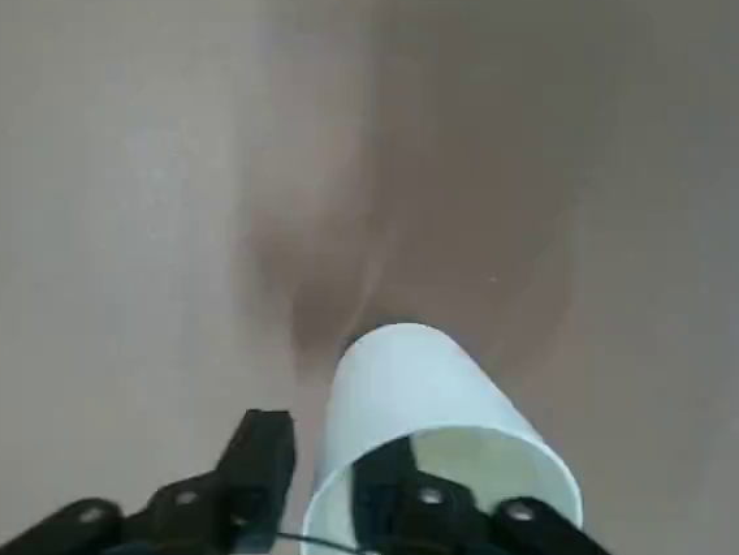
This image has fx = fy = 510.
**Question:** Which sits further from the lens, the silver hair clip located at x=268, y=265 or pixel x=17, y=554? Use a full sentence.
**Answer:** There isn't a silver hair clip in this view.

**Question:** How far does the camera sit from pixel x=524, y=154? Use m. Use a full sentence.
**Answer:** The distance from the camera to pixel x=524, y=154 is 0.188 metres.

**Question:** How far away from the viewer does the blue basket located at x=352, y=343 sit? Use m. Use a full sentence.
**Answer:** I can't tell, because I don't see any blue basket.

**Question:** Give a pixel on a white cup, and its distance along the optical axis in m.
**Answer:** x=440, y=448, 0.199 metres

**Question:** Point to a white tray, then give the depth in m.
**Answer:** The camera can't see the white tray from here.

